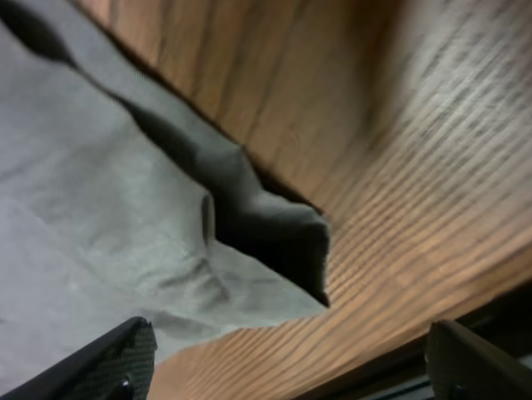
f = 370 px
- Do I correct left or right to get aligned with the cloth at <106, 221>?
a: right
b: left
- b
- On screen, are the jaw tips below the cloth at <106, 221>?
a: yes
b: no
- a
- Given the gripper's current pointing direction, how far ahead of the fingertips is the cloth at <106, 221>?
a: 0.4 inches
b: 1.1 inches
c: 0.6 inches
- b
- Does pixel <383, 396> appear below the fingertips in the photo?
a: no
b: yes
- b
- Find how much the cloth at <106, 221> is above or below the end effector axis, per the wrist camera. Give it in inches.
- 0.7 inches up
